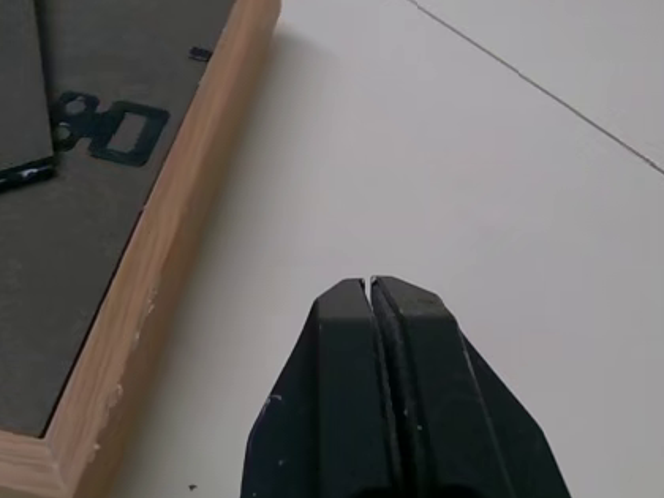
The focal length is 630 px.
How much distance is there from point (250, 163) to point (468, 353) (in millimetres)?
120

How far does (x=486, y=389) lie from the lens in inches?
2.81

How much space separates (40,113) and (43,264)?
0.142ft

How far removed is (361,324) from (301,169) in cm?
11.3

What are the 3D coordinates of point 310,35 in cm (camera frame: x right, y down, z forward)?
(-0.7, -7.7, 22.1)

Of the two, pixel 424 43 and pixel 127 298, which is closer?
pixel 127 298

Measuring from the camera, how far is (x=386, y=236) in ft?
0.57

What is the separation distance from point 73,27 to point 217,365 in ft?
0.35

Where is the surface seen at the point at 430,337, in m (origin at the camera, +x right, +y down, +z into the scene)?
(0.012, 0.010, 0.074)

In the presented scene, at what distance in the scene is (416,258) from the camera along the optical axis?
17.1cm

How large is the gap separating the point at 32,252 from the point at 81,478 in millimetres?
51

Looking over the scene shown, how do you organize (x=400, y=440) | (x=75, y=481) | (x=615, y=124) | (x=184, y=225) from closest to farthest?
(x=400, y=440), (x=75, y=481), (x=184, y=225), (x=615, y=124)

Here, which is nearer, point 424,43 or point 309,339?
point 309,339

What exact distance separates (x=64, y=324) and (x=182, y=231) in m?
0.04

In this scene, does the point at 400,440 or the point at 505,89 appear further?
the point at 505,89

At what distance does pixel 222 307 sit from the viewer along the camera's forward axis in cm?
15.4

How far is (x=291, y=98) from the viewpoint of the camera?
7.91 inches

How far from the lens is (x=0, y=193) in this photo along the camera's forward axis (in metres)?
0.14

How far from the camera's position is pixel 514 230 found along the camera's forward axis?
0.18m

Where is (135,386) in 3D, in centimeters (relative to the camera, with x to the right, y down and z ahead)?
(-4.1, 2.9, 12.8)

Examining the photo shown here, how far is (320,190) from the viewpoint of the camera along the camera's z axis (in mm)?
180

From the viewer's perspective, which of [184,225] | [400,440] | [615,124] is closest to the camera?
[400,440]

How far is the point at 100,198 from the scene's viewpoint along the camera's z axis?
0.463 feet
